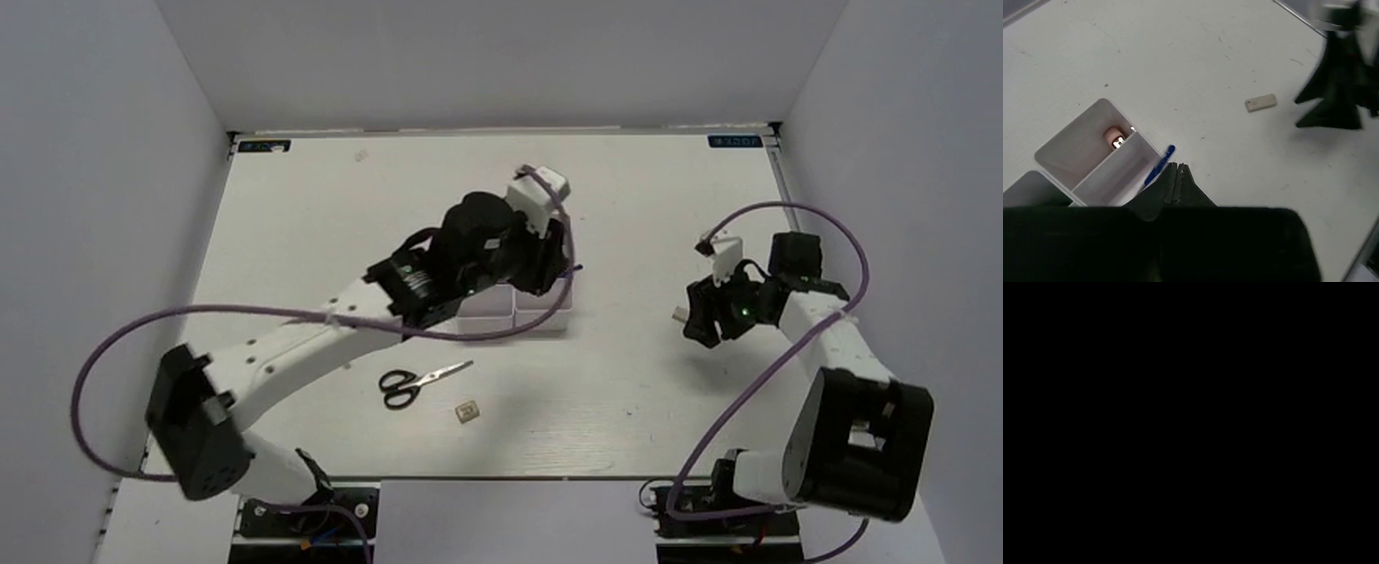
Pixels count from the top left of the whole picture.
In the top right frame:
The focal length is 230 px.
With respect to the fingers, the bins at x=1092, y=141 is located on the left.
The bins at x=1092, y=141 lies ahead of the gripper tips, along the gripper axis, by 4.1 inches.
